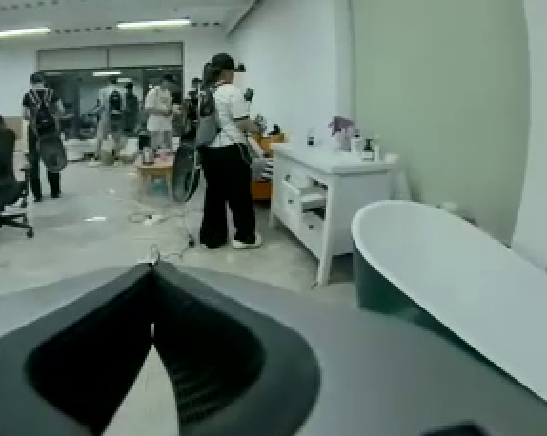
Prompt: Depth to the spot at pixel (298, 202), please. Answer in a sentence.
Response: Measured from the camera, the spot at pixel (298, 202) is 6.2 feet away.

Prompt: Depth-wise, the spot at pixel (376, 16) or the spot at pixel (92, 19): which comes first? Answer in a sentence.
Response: Between the spot at pixel (376, 16) and the spot at pixel (92, 19), the one more in the foreground is the spot at pixel (376, 16).

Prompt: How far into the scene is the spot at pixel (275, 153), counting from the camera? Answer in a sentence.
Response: From where the picture was taken, the spot at pixel (275, 153) is about 8.4 feet away.

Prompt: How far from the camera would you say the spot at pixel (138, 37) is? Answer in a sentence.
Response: The picture puts the spot at pixel (138, 37) at a depth of 11.7 feet.

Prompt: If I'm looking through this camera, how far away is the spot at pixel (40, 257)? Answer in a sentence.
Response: The spot at pixel (40, 257) lies at roughly 5.7 feet from the camera.

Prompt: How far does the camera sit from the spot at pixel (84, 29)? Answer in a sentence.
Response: The picture puts the spot at pixel (84, 29) at a depth of 10.3 feet.

